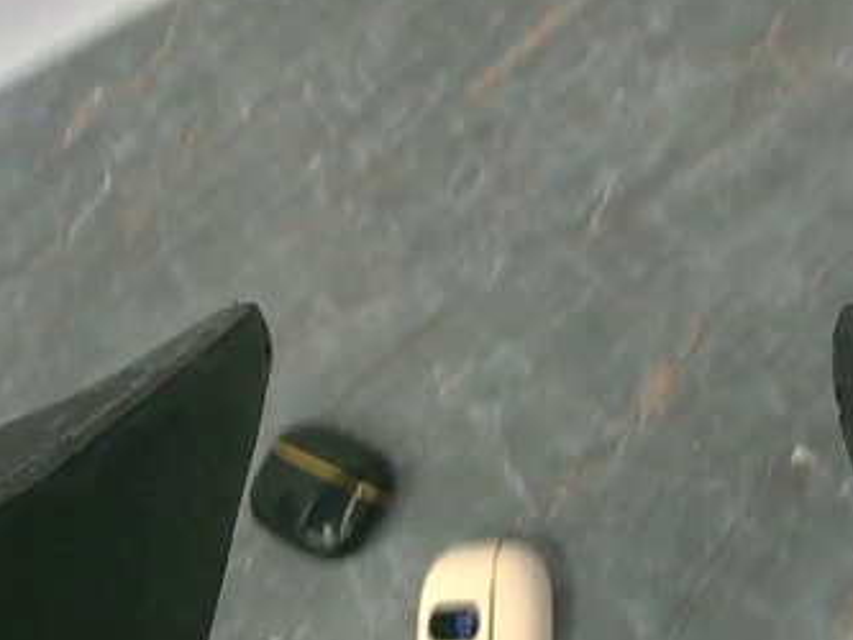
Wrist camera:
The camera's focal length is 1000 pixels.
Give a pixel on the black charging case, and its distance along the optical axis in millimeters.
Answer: x=321, y=490, 361mm
